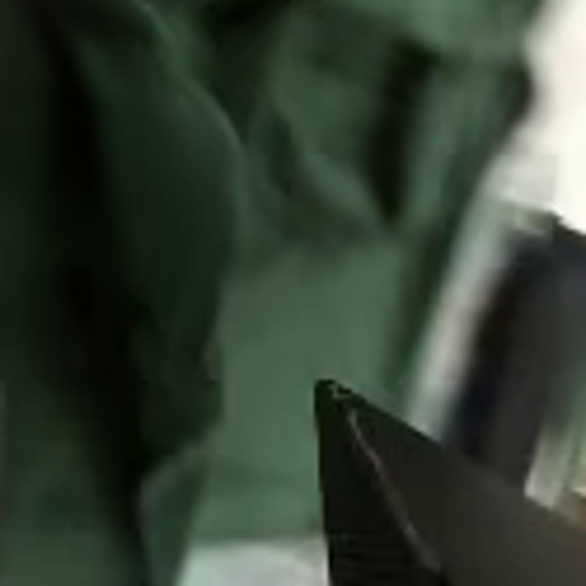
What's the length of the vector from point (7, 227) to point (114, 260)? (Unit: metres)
0.043 m.
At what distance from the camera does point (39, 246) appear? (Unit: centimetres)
28.5 cm.
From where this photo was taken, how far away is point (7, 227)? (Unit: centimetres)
27.1 cm.
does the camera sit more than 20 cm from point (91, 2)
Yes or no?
Yes.
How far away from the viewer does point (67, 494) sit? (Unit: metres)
0.330 m.
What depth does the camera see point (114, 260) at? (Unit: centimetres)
30.8 cm.
